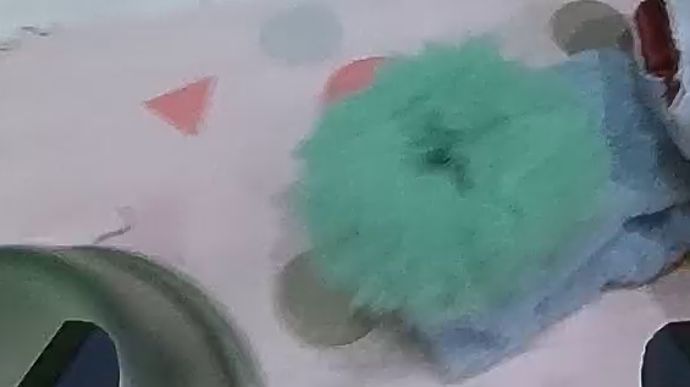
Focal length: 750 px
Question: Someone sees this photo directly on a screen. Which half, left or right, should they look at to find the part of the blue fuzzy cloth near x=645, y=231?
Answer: right

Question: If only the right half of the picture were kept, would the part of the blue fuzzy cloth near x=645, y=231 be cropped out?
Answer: no

